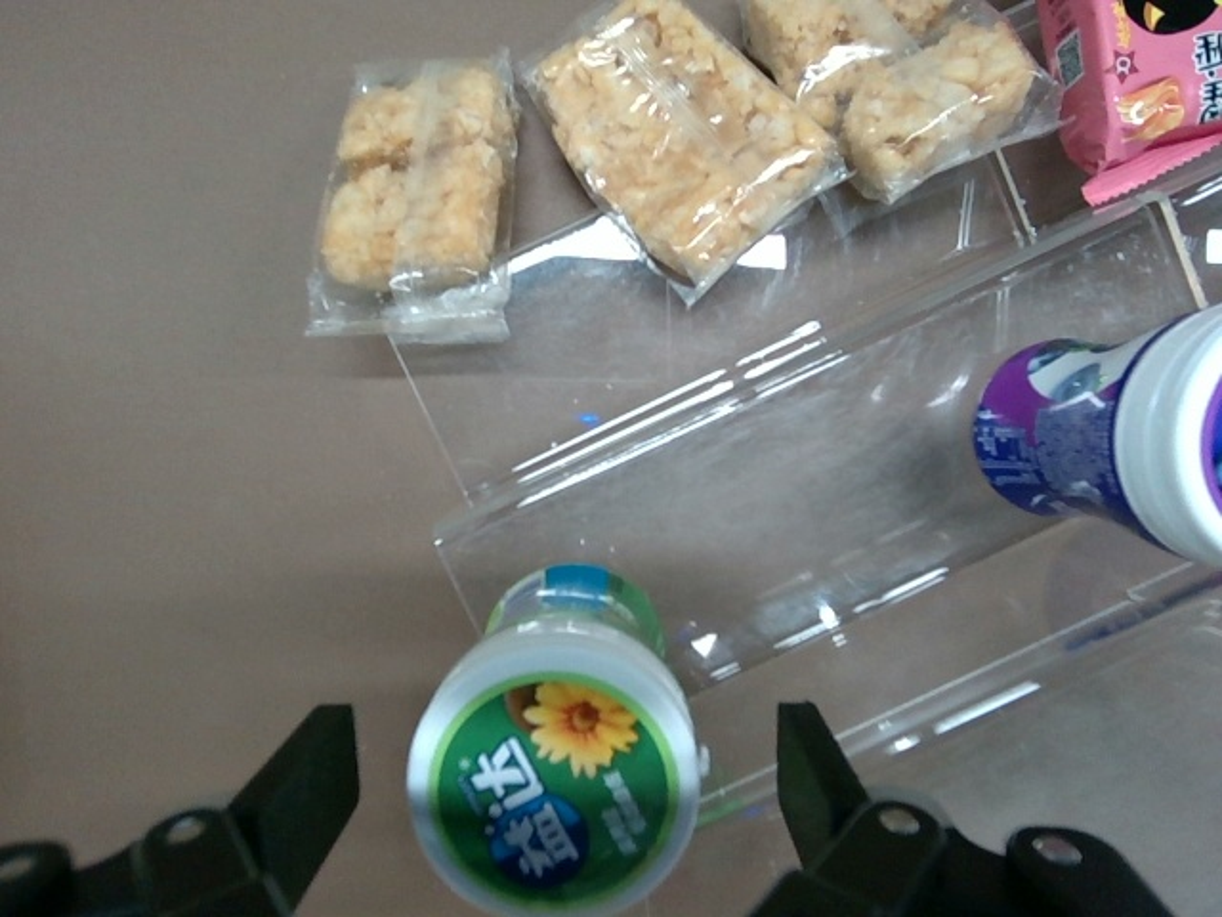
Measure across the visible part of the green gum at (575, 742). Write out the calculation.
True size: about 5.2 cm
Opposite edges: (413, 742), (695, 742)
Size in the image = 695 - 413 = 282 px
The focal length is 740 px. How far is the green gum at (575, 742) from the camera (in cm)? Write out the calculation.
Depth = focal length * true size / size in the image = 740 * 5.2 / 282 = 13.6 cm
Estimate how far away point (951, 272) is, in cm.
29.5
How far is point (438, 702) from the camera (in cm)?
13.4
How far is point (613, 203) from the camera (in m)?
0.264
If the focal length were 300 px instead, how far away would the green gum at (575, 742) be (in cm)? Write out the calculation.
Depth = focal length * true size / size in the image = 300 * 5.2 / 282 = 5.5 cm
